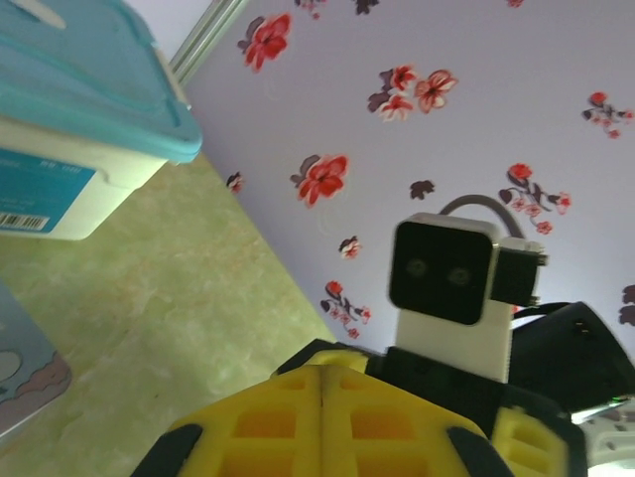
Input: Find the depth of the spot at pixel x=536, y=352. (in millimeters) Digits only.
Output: 214
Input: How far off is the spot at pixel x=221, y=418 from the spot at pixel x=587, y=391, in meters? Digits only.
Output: 0.211
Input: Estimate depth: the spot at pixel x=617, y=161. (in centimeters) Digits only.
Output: 55.6
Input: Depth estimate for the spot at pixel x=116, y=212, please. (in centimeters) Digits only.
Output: 48.8
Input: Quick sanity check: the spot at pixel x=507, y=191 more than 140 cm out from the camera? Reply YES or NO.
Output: NO
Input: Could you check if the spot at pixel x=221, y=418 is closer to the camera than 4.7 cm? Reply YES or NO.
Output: NO
